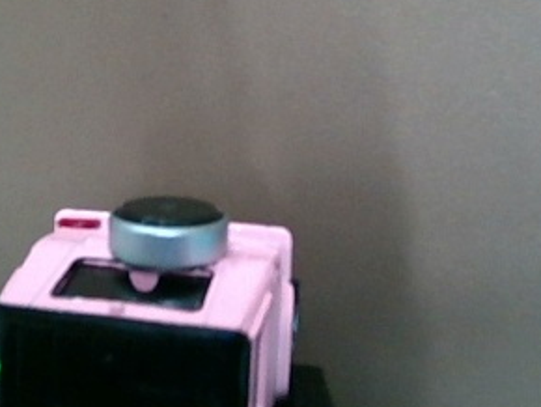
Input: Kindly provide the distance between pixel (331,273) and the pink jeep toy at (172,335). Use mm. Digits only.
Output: 46
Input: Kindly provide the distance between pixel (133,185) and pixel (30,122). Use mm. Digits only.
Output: 26
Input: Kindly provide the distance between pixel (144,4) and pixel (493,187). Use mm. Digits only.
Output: 77
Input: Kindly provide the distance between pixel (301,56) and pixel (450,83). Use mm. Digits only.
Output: 28
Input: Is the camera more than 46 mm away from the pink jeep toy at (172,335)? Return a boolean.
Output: True
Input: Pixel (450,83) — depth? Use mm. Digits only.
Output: 137
